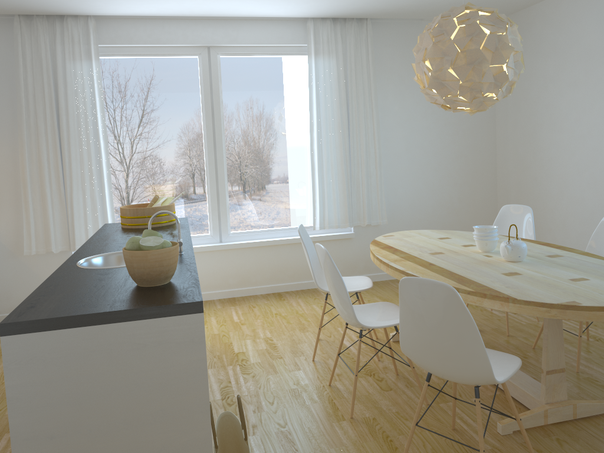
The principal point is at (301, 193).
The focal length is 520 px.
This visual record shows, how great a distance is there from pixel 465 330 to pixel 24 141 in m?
4.13

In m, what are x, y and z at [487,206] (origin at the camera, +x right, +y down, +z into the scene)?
(2.06, 0.15, 5.79)

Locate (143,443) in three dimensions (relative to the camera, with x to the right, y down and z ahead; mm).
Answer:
(-511, 805, 1684)

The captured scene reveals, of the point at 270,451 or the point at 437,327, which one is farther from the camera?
the point at 270,451

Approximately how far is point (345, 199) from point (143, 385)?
3747 mm

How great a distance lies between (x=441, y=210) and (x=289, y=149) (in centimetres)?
179

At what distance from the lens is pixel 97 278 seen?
209 cm

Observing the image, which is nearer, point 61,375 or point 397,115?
point 61,375

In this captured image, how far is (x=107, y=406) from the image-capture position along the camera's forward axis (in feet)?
5.41

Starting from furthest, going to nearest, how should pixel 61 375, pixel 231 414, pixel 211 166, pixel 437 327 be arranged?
pixel 211 166 → pixel 231 414 → pixel 437 327 → pixel 61 375

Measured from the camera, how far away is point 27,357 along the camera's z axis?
1583 mm

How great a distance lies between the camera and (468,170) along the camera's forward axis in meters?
5.70

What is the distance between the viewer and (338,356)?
10.2ft

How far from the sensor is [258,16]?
495 cm

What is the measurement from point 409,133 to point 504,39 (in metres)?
2.71

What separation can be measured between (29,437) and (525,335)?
10.8 ft

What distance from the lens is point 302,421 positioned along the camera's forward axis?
275 cm

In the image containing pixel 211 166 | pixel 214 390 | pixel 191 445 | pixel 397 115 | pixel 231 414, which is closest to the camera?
pixel 191 445

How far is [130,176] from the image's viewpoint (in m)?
4.97

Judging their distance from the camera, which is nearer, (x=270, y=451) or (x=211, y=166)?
(x=270, y=451)

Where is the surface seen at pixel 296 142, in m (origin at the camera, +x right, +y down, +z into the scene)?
(-0.05, -0.52, 5.33)

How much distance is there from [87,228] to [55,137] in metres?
0.85

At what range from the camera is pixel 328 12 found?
193 inches
